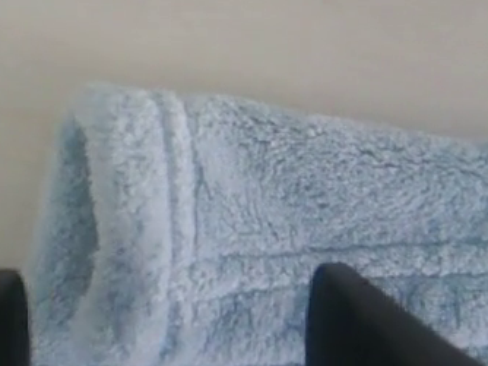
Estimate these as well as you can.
The gripper is lined up with the towel seen at (x=195, y=208) once it moves 4 millimetres to the right and 7 millimetres up.
Measured along the approach axis, the fingertips are short of the towel seen at (x=195, y=208) by 42 millimetres.
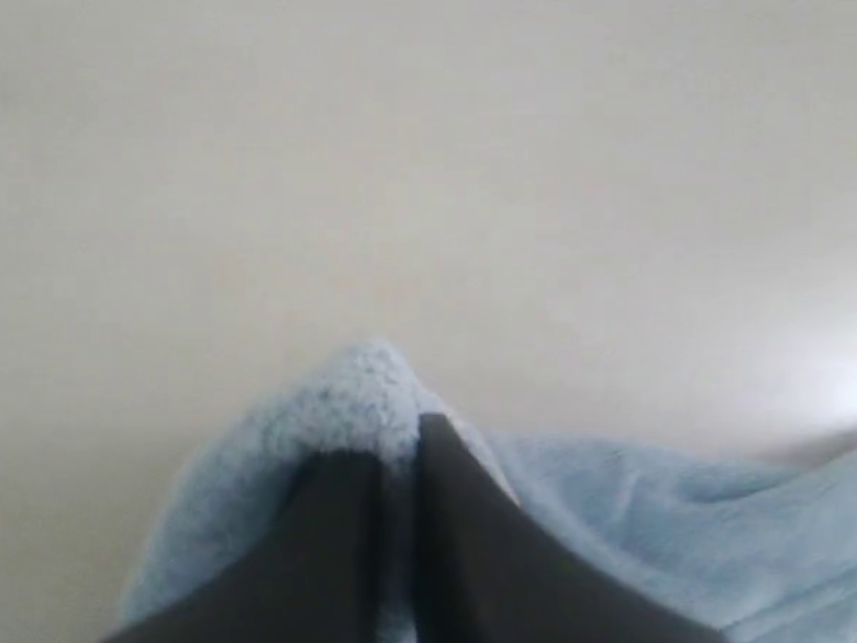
The gripper is lined up with the towel seen at (x=740, y=546) once it moves 120 millimetres to the right and 94 millimetres down.
Measured along the approach axis, the fingertips are short of the towel seen at (x=740, y=546) by 106 millimetres.
